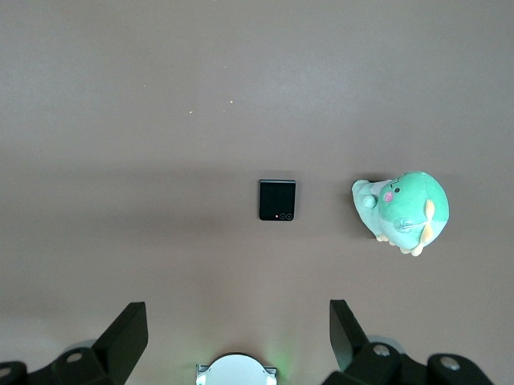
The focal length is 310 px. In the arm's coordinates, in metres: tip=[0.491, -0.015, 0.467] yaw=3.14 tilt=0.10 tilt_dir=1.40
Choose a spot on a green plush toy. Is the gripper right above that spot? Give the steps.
Green plush toy: pixel (404, 208)
Spot straight below the gripper: (254, 174)
Error right in the image ≈ 0.227 m
Error up in the image ≈ -0.031 m
Image right, in the arm's axes = (cos(yaw), sin(yaw)) = (cos(3.14), sin(3.14)) = (-1.000, 0.002)
Image up, in the arm's axes = (-sin(yaw), cos(yaw)) = (-0.002, -1.000)
Move = error right * image right + error up * image up = 0.227 * (-1.000, 0.002) + (-0.031) * (-0.002, -1.000) = (-0.227, 0.031) m
Goal = tip + move = (0.491, -0.015) + (-0.227, 0.031) = (0.264, 0.016) m
Distance to move = sqrt((-0.227)^2 + 0.031^2) = 0.229 m
Lined up (within 0.02 m)? 0.229 >= 0.02, so no
